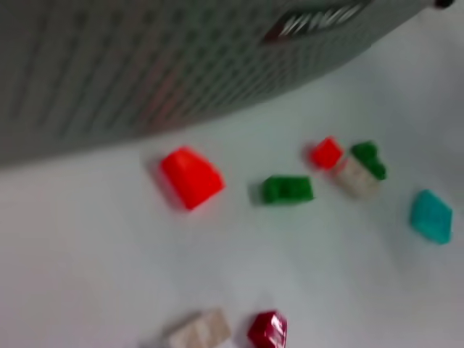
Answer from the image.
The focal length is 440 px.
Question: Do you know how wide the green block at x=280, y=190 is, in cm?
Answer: 1.8 cm

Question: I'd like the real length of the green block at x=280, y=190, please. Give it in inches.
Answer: 1.3 in

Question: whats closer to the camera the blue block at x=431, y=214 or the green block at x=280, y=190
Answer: the green block

